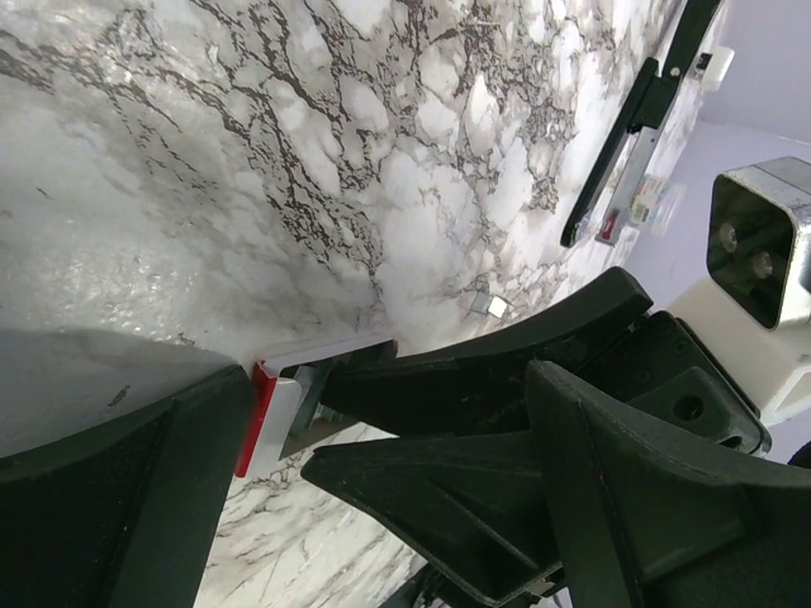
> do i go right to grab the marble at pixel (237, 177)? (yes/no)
no
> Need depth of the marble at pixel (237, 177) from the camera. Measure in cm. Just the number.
11.7
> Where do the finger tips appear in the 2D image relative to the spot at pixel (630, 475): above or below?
above
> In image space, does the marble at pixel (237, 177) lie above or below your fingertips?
above
